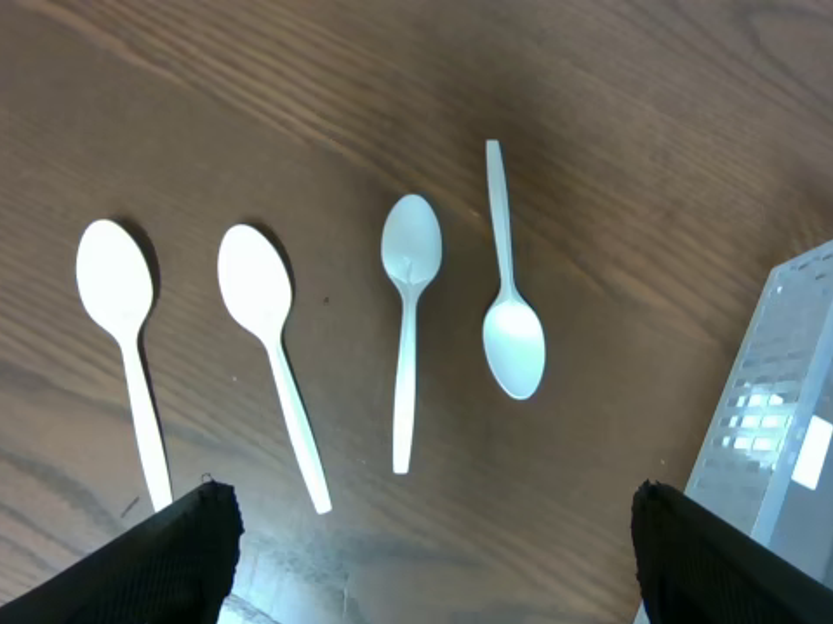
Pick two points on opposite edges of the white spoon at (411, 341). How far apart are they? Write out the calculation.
Physical size ≈ 15.4 cm
Opposite edges: (411, 195), (411, 447)
Size in pixels = 447 − 195 = 252 px
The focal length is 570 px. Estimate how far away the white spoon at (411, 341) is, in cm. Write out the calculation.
Distance from the camera = focal length × physical size ÷ size in pixels = 570 × 15.4 ÷ 252 = 34.8 cm
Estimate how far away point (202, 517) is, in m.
0.09
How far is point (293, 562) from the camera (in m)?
0.31
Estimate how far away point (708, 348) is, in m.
0.37
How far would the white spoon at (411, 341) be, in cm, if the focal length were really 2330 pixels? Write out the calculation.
Distance from the camera = focal length × physical size ÷ size in pixels = 2330 × 15.4 ÷ 252 = 142.4 cm
